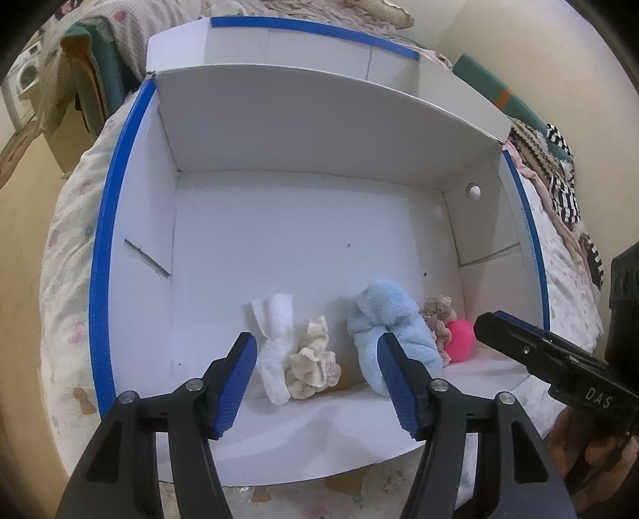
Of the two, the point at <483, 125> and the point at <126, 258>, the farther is the point at <483, 125>.
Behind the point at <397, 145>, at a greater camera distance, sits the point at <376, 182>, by 6.0 centimetres.
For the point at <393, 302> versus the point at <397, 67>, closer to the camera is the point at <393, 302>.
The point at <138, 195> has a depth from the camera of 11.3 centimetres.
